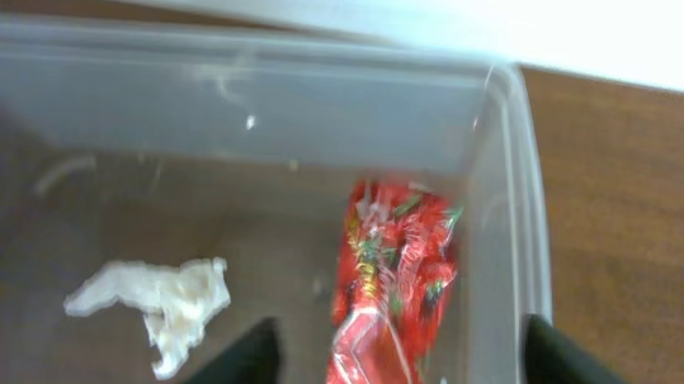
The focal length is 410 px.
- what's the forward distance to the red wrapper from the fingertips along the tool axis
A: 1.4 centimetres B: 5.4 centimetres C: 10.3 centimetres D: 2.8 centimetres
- C
